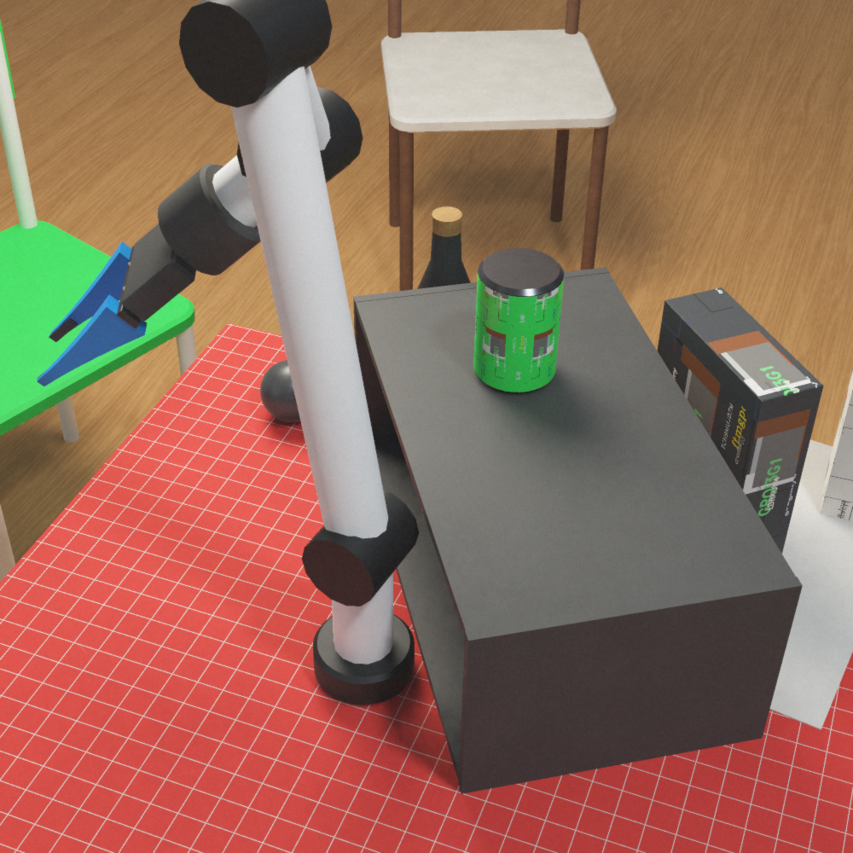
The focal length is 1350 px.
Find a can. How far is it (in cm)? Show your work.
Location: (518, 320)
Edges: (511, 392), (523, 249)
Size in the image = sqrt((523 - 511)^2 + (392 - 249)^2) = 144 px
Actual size ≈ 12.6 cm
Distance = focal length * actual size / size in the image = 1350 * 12.6 / 144 = 118.1 cm
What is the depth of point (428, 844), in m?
1.04
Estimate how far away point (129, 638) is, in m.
1.21
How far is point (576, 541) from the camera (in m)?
1.05
